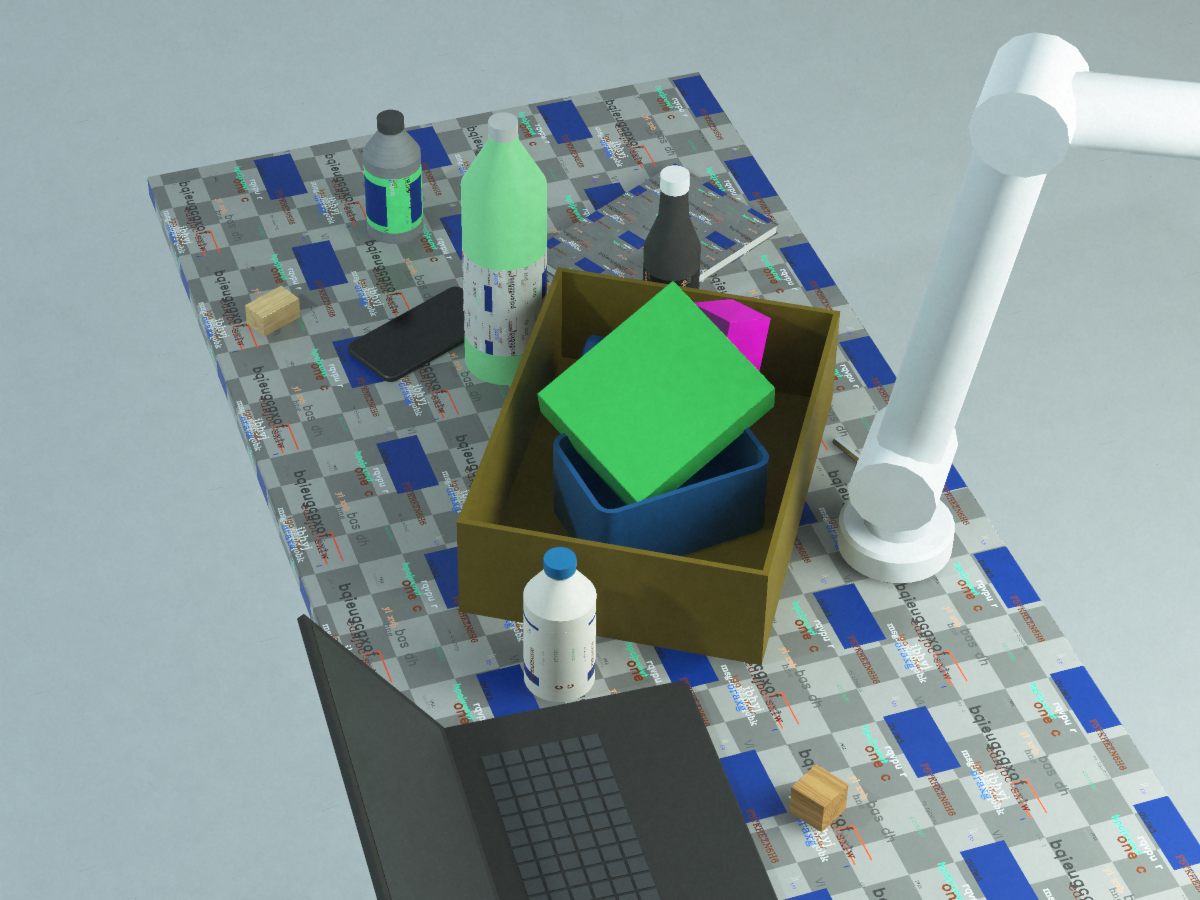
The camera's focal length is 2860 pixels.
Q1. What depth does the camera see the block seen at column 272, row 311 at? Reply in plain English.
A1. The estimated depth of the block seen at column 272, row 311 from the camera is 3.08 m.

Q2. Estimate the distance from the camera to the phone seen at column 413, row 337. Reply in plain English.
A2. Measured from the camera, the phone seen at column 413, row 337 is 3.08 m away.

Q3. the depth at the box seen at column 657, row 398? Reply in plain English.
A3. The box seen at column 657, row 398 is at a depth of 2.81 m.

Q4. From the camera, how far is the spot at pixel column 786, row 523? Reply in plain English.
A4. Relative to the camera, the spot at pixel column 786, row 523 sits at a depth of 2.75 m.

Q5. Estimate the distance from the camera to the spot at pixel column 846, row 513. Reply in plain English.
A5. The spot at pixel column 846, row 513 has a depth from the camera of 2.84 m.

Q6. From where this photo was taken, how far away is the spot at pixel column 322, row 396? Reply in plain English.
A6. The camera's distance to the spot at pixel column 322, row 396 comes out to 3.02 m.

Q7. The spot at pixel column 322, row 396 is how far from the phone seen at column 413, row 337? Reply in plain English.
A7. Straight-line distance, the phone seen at column 413, row 337 to the spot at pixel column 322, row 396: 0.13 m.

Q8. Can you tell how far the spot at pixel column 336, row 881 is from the camera? Reply in plain English.
A8. As far as I can tell, the spot at pixel column 336, row 881 is 3.50 m from the camera.

